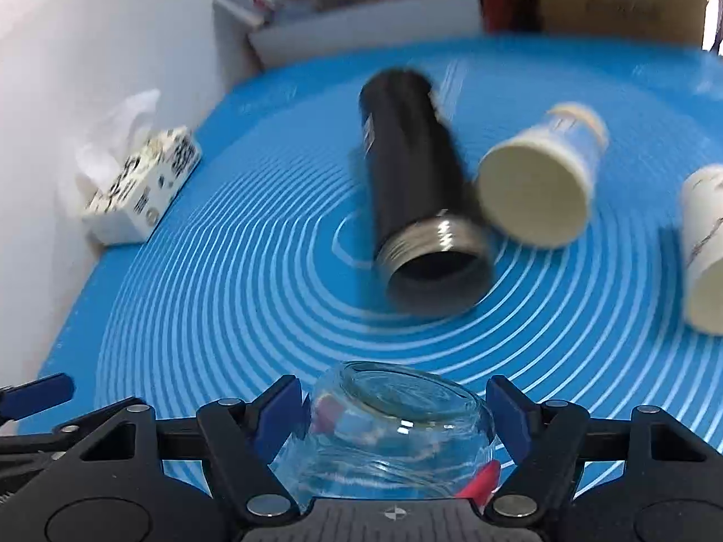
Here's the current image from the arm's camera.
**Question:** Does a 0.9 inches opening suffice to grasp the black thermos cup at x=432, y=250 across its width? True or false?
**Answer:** False.

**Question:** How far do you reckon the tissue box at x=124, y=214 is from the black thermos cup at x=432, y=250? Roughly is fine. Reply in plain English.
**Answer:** I get 12 inches.

